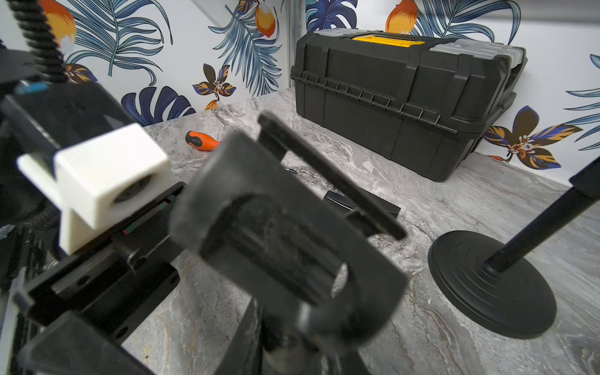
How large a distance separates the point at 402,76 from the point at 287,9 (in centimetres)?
58.5

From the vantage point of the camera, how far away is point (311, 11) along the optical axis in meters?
0.70

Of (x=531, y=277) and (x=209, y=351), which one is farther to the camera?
(x=531, y=277)

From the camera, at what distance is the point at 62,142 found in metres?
0.07

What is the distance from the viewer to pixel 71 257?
4.51 inches

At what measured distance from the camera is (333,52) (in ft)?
1.46

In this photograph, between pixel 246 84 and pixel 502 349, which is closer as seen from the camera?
pixel 502 349

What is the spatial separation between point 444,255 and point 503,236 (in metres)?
0.12

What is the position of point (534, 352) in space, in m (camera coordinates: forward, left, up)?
(0.221, -0.225, -0.148)

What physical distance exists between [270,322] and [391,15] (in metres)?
0.68

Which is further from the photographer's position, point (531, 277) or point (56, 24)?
point (56, 24)

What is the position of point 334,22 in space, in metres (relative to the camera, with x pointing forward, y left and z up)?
(0.658, -0.104, 0.472)

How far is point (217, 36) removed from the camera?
0.63 metres

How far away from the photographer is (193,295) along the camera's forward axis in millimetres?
247

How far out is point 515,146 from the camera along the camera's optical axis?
0.46 metres

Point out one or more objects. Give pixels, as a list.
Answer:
- clip [288, 257]

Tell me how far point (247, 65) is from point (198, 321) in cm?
72.5

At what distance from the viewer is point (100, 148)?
0.08m
